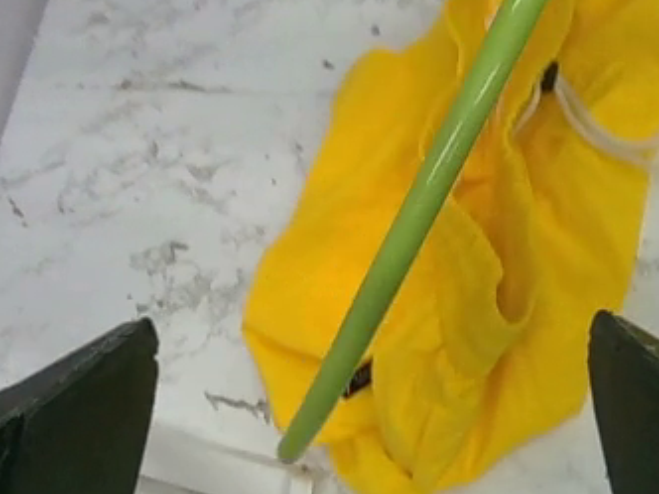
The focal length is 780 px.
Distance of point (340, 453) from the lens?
49.2 centimetres
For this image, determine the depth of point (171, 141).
67.3 centimetres
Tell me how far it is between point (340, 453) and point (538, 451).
12.3 centimetres
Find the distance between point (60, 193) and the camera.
72.8 centimetres
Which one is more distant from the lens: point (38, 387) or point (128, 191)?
point (128, 191)
